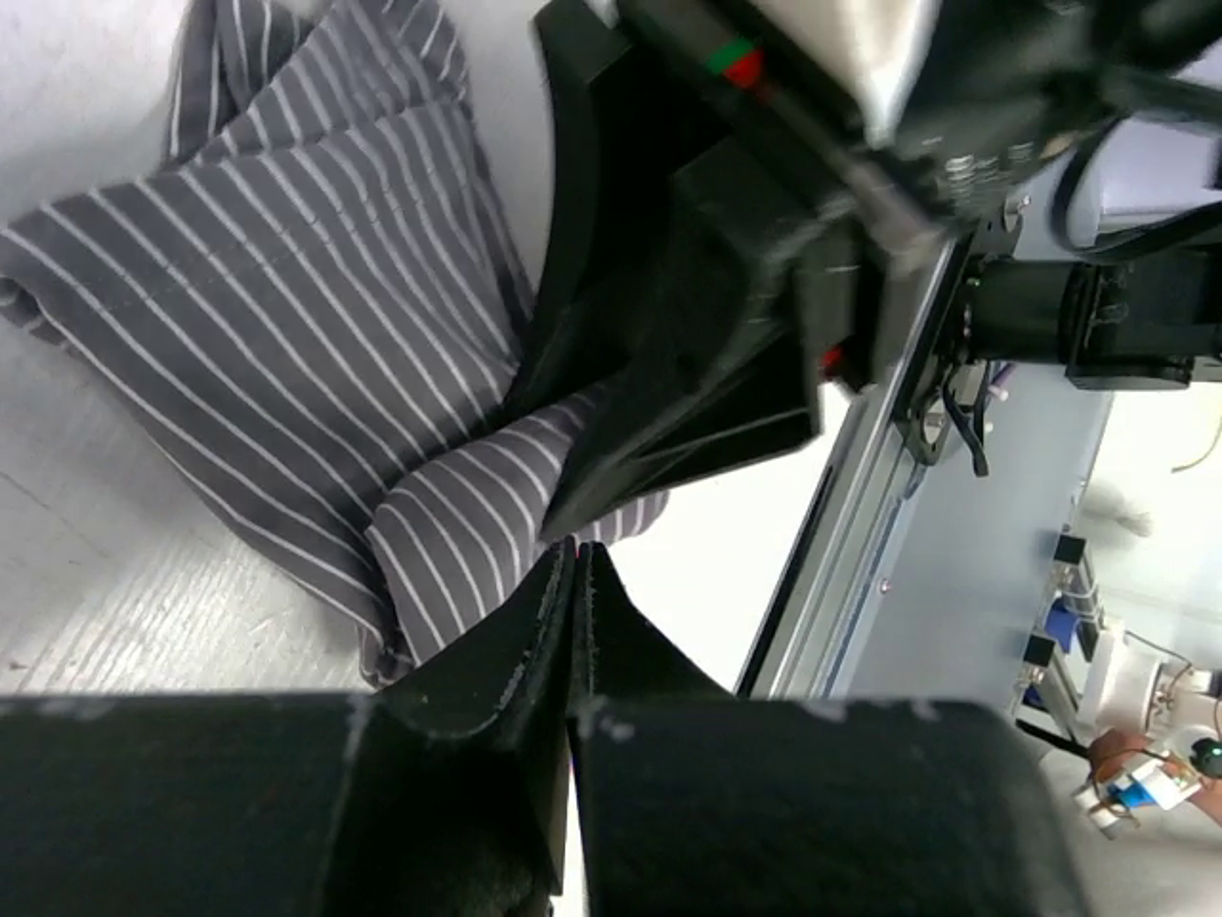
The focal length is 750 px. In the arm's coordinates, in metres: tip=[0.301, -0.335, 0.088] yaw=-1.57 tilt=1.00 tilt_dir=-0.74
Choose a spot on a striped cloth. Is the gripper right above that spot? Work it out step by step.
Striped cloth: at (298, 300)
Where the gripper would land: (445, 507)
Gap right in the picture: about -0.026 m
Gap up in the picture: about 0.049 m
Picture right, in the arm's axes = (cos(yaw), sin(yaw)) = (cos(-1.57), sin(-1.57)) = (0.001, -1.000)
Picture up, in the arm's axes = (-sin(yaw), cos(yaw)) = (1.000, 0.001)
Move = gap right * picture right + gap up * picture up = -0.026 * (0.001, -1.000) + 0.049 * (1.000, 0.001) = (0.049, 0.026) m
Target = tip + move = (0.301, -0.335) + (0.049, 0.026) = (0.350, -0.309) m
Distance to move = sqrt(0.049^2 + 0.026^2) = 0.055 m
Lined up (within 0.02 m)? 0.055 >= 0.02, so no
